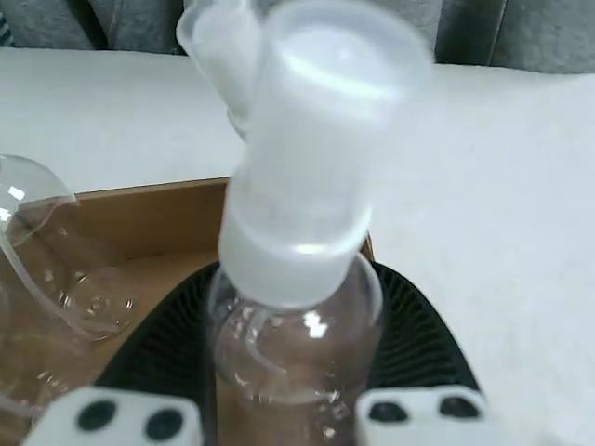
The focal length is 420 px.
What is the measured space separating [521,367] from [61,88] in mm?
366

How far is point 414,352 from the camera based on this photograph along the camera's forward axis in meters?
0.09

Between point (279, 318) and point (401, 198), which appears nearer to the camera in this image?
point (279, 318)

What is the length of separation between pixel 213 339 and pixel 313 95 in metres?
0.06

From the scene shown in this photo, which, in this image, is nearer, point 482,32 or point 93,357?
point 93,357

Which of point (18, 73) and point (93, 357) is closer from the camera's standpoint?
point (93, 357)

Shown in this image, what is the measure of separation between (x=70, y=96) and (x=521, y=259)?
33.6 cm

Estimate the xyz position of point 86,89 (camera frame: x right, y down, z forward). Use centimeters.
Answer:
(-17.3, -10.5, 32.9)

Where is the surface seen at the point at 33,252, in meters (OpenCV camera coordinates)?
(-0.124, 0.013, 0.190)

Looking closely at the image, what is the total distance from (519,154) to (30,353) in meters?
0.29

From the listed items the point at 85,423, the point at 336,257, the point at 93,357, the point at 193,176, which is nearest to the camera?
the point at 85,423

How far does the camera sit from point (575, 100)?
30.4 cm

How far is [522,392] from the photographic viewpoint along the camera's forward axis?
187 mm

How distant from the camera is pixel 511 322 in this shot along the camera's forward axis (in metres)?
0.21

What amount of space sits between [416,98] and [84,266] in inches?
9.61

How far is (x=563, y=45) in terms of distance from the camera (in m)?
0.31

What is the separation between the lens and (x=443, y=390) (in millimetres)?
81

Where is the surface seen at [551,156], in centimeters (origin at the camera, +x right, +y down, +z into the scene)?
(15.8, -4.3, 27.2)

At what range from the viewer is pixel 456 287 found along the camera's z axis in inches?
8.63

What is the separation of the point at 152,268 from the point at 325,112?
0.572 feet

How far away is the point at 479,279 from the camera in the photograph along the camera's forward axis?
0.727 ft

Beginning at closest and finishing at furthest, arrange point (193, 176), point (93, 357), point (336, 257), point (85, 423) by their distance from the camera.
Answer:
point (85, 423), point (336, 257), point (93, 357), point (193, 176)

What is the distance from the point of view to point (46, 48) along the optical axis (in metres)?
0.37
